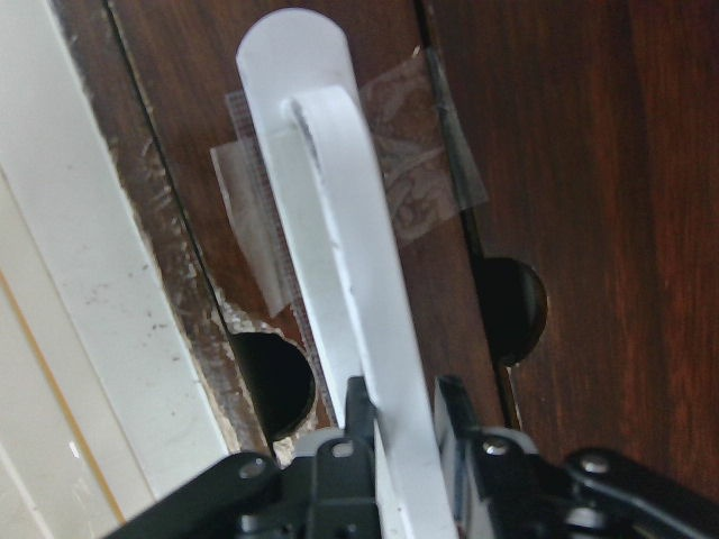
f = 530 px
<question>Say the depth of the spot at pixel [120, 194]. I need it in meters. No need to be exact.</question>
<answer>Approximately 0.14 m</answer>
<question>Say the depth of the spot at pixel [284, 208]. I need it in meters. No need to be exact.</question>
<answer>Approximately 0.14 m</answer>
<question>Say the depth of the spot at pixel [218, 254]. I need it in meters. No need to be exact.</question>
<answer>Approximately 0.15 m</answer>
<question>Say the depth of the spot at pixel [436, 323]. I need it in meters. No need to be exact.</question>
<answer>Approximately 0.17 m</answer>
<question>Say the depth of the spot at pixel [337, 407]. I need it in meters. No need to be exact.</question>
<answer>Approximately 0.16 m</answer>
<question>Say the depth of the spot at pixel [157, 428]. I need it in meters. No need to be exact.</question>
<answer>Approximately 0.16 m</answer>
